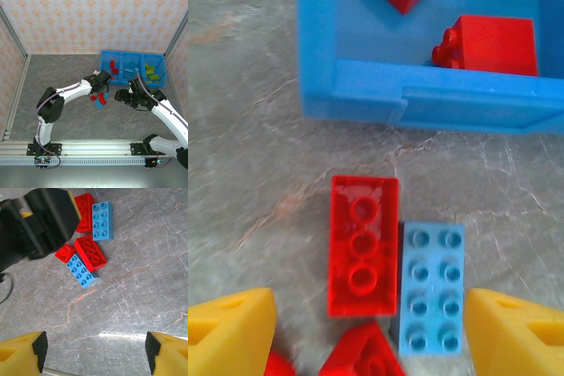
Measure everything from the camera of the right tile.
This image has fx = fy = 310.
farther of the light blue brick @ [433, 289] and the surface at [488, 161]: the surface at [488, 161]
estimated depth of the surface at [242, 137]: 15.8 cm
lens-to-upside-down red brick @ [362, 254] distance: 14.5 cm
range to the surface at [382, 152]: 17.1 cm
